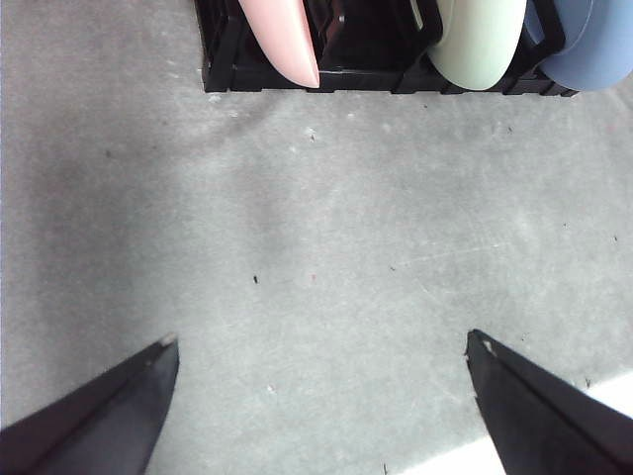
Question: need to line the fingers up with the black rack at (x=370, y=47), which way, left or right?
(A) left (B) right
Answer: B

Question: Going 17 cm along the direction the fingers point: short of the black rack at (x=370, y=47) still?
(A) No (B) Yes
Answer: B

